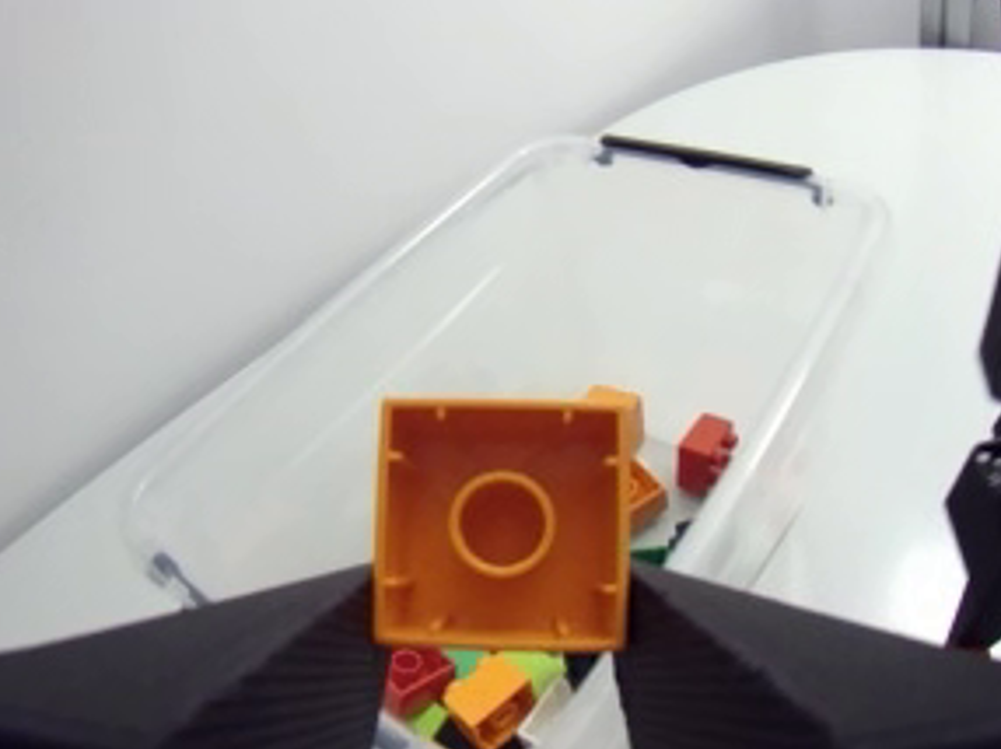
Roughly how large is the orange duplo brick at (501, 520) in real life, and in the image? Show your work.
Actual span ~ 3.2 cm
Edge pixels: (498, 649), (504, 401)
Span in pixels = sqrt((504 - 498)**2 + (649 - 401)**2) = 248 px
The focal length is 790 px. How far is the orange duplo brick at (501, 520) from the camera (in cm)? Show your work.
Depth = focal length * actual span / span in pixels = 790 * 3.2 / 248 = 10.2 cm
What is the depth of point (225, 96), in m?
0.524
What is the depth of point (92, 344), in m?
0.526
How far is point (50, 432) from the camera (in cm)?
52.6
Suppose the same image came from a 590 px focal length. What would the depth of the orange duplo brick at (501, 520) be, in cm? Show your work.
Depth = focal length * actual span / span in pixels = 590 * 3.2 / 248 = 7.6 cm
